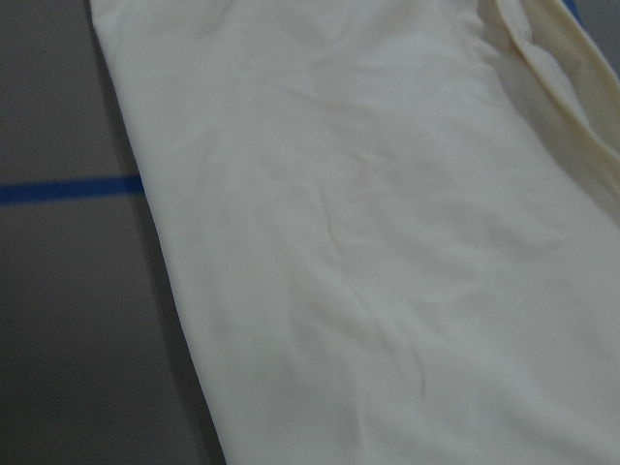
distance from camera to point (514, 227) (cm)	27.3
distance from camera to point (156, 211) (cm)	23.3
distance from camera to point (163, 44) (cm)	26.1
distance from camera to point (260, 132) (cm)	25.7
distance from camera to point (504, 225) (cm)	27.1
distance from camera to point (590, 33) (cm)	33.8
